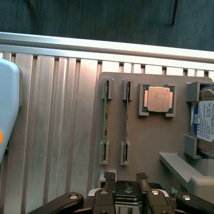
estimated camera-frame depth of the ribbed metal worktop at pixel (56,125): 33.0 centimeters
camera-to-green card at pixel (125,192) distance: 25.1 centimeters
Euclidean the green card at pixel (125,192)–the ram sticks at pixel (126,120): 11.3 centimeters
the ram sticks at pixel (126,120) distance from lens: 30.3 centimeters
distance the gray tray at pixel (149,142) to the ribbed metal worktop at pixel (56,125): 17.4 centimeters
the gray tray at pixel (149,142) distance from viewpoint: 31.3 centimeters
